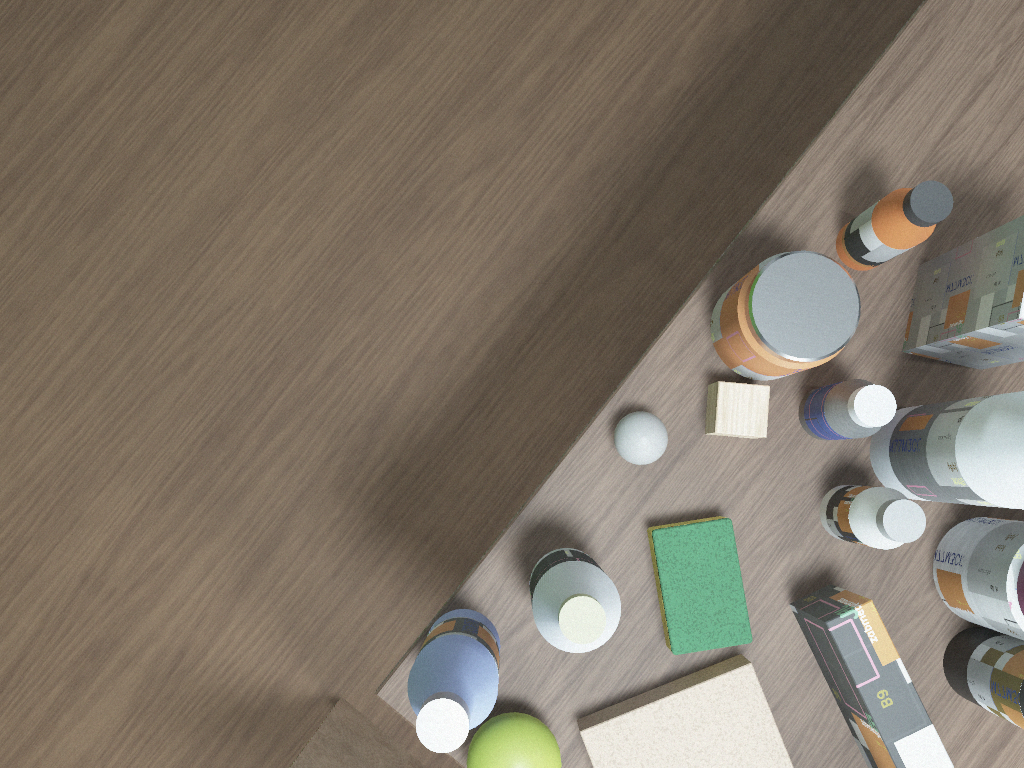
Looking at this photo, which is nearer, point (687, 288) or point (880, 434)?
point (880, 434)

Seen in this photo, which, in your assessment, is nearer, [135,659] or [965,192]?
[965,192]

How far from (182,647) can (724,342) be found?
103.8 centimetres

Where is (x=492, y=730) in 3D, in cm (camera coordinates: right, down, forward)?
(-1.5, 26.0, 71.0)

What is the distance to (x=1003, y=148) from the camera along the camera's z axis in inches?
31.44

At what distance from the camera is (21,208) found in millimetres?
1475

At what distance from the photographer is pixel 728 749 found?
0.723 m

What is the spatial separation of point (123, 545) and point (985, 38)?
129.0 cm

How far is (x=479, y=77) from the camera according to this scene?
1494 millimetres

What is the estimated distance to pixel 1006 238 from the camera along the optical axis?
2.114ft

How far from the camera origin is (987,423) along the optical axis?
1.944 ft

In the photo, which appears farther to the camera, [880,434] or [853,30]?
[853,30]

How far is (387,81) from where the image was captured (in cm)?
149.3

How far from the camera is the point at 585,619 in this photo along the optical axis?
0.599 m

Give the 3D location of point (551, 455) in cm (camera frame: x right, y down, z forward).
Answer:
(6.0, 10.9, 144.4)

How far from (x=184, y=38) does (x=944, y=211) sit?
1.248m

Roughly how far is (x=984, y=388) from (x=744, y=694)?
1.052 feet
